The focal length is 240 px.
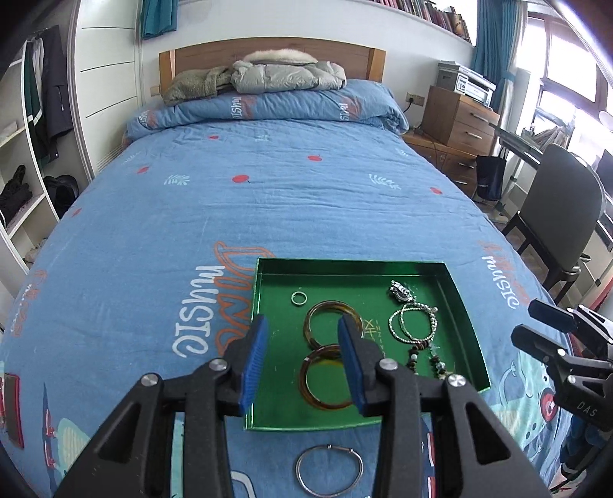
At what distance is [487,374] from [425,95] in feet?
6.656

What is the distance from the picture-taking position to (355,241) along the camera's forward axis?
413 mm

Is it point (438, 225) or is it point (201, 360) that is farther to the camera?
point (438, 225)

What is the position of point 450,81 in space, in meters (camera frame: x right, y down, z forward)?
(1.085, -1.301, 1.099)

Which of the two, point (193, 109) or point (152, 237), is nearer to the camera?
point (152, 237)

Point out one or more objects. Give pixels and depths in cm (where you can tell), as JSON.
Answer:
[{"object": "thin silver hoop", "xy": [328, 469]}, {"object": "silver watch", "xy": [400, 290], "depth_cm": 32.0}, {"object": "wooden dresser", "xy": [456, 119], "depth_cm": 117.2}, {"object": "chair", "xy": [556, 215]}, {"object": "small silver ring", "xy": [299, 298]}, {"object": "jacket", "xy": [268, 77], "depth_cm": 89.0}]

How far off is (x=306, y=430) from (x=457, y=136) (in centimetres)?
188.3

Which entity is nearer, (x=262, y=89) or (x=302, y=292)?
(x=302, y=292)

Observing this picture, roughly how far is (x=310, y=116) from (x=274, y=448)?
125.2cm

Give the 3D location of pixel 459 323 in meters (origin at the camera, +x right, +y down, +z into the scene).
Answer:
(0.234, 0.099, 0.286)

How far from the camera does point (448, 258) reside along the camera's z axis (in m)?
0.406

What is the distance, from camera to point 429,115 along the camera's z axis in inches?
56.74

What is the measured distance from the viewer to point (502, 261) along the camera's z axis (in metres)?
0.413

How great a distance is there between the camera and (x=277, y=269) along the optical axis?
334 millimetres

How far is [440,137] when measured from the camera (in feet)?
4.547

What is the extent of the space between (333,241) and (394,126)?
3.721ft

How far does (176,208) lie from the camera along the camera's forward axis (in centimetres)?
44.9

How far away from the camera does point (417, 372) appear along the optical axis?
248mm
